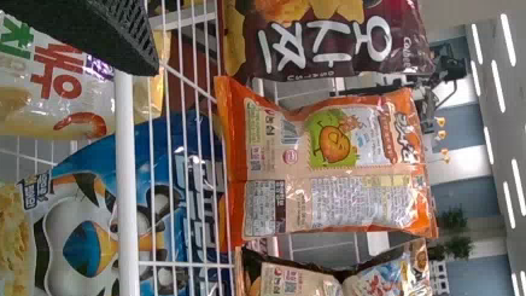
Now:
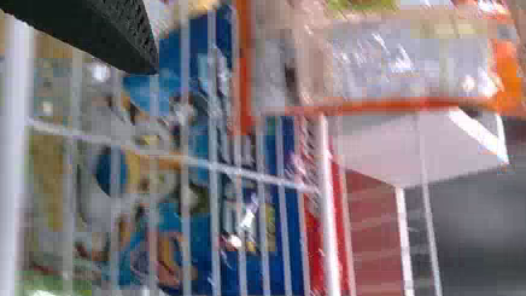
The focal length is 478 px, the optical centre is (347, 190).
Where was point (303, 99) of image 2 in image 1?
[288, 229]
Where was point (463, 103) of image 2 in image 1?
[393, 230]
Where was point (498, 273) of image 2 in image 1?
hidden
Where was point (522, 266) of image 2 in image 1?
hidden
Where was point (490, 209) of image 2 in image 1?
hidden
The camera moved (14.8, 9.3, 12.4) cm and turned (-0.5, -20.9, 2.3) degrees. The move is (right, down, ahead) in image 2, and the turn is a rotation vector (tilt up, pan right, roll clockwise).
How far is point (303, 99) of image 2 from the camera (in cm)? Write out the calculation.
Same point in image 1: (288, 229)
Lens distortion: small
With the camera's turn undone = (288, 229) rotated by (0.5, 20.9, -2.3) degrees = (467, 224)
Shift in x = 467 - 303 = 164 px
Pixels from centre = 467 - 347 = 120 px
Depth = (focal length · move right - pixels from centre · move ahead) / shift = (478 · 14.8 - 120 · 12.4) / 164 = (7074.4 - 1488) / 164 = 5586.4 / 164 = 34.1 cm
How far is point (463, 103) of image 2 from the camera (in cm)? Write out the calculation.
Same point in image 1: (393, 230)
Lens distortion: small
With the camera's turn undone = (393, 230) rotated by (0.5, 20.9, -2.3) degrees = (586, 224)
Shift in x = 586 - 463 = 123 px
Pixels from centre = 586 - 347 = 239 px
Depth = (focal length · move right - pixels from centre · move ahead) / shift = (478 · 14.8 - 239 · 12.4) / 123 = (7074.4 - 2963.6) / 123 = 4110.8 / 123 = 33.4 cm
